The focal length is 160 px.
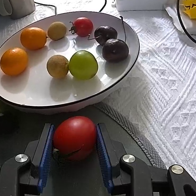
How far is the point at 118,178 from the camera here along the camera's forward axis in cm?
7.4

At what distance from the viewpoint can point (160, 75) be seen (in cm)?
17.3

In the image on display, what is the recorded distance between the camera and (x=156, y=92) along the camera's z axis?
6.32 inches

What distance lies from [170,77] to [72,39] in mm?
142

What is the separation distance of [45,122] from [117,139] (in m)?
0.069

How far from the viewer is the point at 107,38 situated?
0.613 feet

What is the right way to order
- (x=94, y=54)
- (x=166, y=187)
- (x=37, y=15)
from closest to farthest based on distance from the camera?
(x=166, y=187) → (x=94, y=54) → (x=37, y=15)

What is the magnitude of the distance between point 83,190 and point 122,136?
5.5cm

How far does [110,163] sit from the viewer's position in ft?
0.263

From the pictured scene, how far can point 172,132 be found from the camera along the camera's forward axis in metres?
0.135

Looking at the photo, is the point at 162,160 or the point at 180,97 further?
the point at 180,97

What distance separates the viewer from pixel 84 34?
0.214 m

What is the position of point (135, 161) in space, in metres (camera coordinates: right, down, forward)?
(0.020, 0.034, 0.081)

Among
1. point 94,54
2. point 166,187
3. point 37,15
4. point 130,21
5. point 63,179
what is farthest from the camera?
point 37,15

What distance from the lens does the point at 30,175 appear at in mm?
69

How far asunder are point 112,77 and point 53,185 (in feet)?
0.375

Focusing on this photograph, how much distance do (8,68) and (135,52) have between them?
0.142 metres

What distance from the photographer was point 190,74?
0.169 m

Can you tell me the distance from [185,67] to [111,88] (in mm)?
110

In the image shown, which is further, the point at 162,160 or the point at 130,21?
the point at 130,21

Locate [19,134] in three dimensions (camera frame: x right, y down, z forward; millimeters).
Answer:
(-75, 37, 143)

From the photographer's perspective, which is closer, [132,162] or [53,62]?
[132,162]

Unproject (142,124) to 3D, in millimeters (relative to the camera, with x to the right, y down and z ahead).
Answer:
(41, 24, 144)
